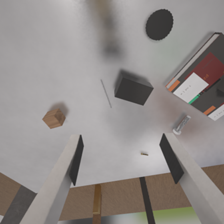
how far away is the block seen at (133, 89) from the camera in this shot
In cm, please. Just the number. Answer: 26.0
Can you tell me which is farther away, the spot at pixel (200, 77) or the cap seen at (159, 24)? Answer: spot at pixel (200, 77)
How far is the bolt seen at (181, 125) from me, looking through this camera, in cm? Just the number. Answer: 35.3
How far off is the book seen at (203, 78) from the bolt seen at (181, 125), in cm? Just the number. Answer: 14.5
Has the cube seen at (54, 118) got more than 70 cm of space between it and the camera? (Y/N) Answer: N
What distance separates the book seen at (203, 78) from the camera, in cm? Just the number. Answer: 26.5
